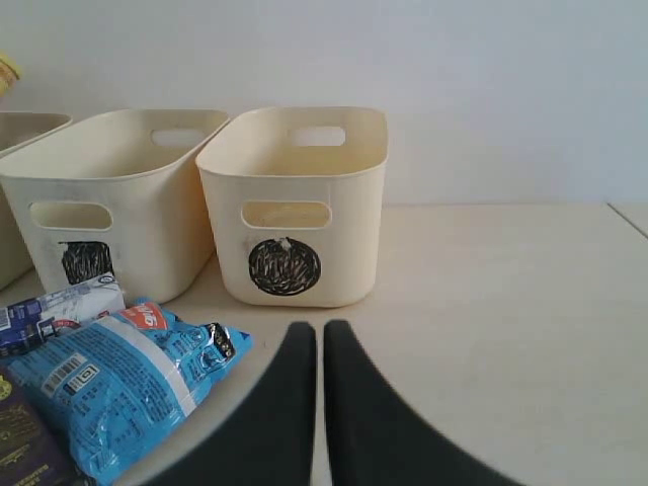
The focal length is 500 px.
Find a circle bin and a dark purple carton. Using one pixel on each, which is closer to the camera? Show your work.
Circle bin: pixel (275, 255), depth ≈ 45.6 cm
Dark purple carton: pixel (32, 460), depth ≈ 29.9 cm
Comparison: 29.9 < 45.6
Closer: dark purple carton
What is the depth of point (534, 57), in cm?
59.3
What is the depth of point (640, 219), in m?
0.639
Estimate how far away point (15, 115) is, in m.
0.642
